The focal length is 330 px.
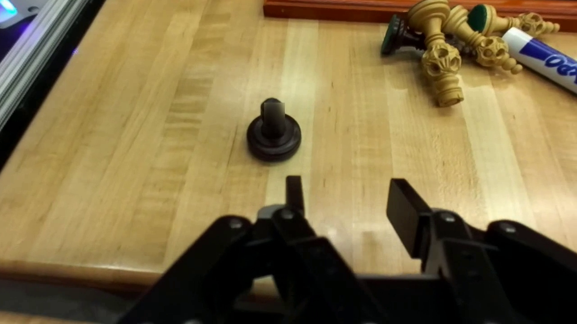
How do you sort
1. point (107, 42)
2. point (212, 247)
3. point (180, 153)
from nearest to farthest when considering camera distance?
1. point (212, 247)
2. point (180, 153)
3. point (107, 42)

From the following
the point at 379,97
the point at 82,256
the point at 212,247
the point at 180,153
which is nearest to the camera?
the point at 212,247

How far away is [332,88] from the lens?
250 mm

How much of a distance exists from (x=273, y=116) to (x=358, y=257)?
95 mm

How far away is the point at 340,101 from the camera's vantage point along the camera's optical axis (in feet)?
0.797

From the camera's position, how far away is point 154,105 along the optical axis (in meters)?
0.246

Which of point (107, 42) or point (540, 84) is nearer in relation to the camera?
point (540, 84)

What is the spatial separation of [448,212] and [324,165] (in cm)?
9.8

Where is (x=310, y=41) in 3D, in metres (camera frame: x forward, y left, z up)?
(0.276, -0.018, 0.101)

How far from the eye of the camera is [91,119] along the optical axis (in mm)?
240

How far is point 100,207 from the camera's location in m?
0.205

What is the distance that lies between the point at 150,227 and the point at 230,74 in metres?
0.130

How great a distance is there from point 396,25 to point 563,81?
4.91 inches

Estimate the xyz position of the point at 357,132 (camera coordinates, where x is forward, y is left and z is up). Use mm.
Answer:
(229, -48, 21)

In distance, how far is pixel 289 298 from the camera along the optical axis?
10.5 centimetres

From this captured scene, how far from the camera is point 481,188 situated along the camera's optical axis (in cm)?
20.5

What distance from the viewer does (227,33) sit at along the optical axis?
284 millimetres

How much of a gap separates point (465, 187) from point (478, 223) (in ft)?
0.077

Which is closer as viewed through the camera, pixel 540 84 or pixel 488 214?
pixel 488 214

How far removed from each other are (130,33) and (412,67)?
239 mm

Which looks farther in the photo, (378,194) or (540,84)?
(540,84)

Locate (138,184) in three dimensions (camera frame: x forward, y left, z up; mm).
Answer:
(212, 96, -15)

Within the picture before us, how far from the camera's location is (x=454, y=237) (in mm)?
107
